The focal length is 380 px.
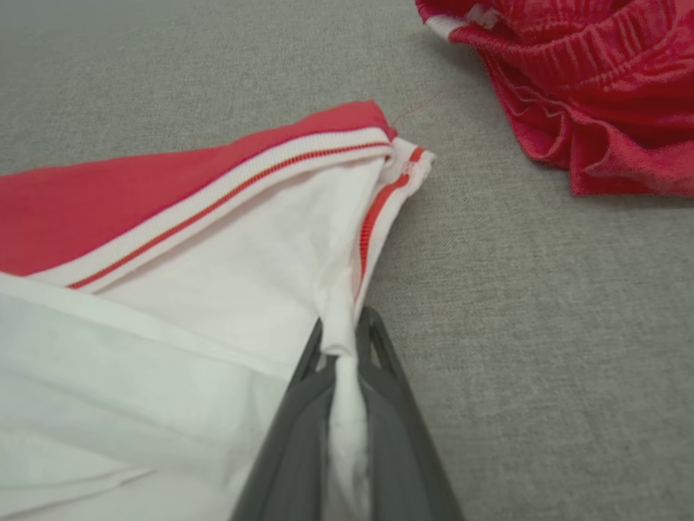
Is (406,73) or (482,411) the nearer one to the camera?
(482,411)

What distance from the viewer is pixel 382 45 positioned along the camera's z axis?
203 mm

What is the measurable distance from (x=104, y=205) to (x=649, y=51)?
0.186 meters

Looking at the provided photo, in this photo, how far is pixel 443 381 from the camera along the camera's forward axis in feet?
0.339

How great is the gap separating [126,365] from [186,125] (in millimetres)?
112

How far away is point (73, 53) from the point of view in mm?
228

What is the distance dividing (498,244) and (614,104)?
5.7 centimetres

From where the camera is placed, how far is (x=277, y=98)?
0.179 m

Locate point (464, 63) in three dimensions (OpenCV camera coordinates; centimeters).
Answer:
(5.5, -9.3, 18.7)

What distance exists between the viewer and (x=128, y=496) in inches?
3.56

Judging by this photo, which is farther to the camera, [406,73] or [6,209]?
[406,73]

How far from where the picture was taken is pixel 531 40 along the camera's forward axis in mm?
130

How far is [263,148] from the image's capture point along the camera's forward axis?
5.21 inches

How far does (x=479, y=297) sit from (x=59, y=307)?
0.131 m

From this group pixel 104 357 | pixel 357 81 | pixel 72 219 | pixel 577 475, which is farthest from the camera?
pixel 357 81

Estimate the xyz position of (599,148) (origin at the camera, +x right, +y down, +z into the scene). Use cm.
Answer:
(8.1, -3.6, 12.5)

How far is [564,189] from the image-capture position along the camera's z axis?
5.39 inches

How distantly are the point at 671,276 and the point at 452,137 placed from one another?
0.089m

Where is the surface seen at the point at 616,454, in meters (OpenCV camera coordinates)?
(0.066, 0.048, 0.090)

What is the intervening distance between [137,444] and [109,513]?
0.017 m

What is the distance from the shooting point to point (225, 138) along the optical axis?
0.540ft

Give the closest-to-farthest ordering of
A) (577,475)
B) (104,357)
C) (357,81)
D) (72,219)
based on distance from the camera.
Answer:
(577,475) → (104,357) → (72,219) → (357,81)

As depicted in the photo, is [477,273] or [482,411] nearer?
[482,411]
